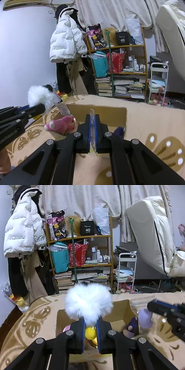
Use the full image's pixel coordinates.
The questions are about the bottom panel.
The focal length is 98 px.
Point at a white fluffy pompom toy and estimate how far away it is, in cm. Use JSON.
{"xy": [88, 302], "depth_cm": 10.7}
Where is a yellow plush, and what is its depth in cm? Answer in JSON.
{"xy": [91, 332], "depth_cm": 10.2}
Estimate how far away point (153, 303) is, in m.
0.133
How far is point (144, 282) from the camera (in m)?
1.455
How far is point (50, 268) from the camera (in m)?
1.119
